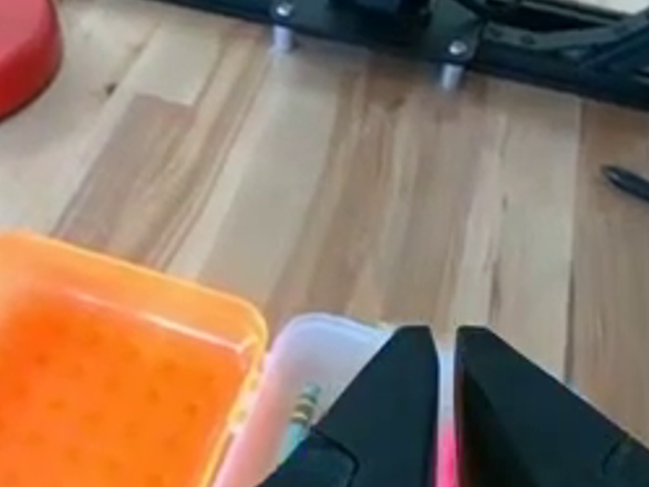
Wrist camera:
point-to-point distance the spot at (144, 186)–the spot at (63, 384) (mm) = 121
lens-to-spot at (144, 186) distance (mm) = 441
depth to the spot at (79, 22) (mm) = 526
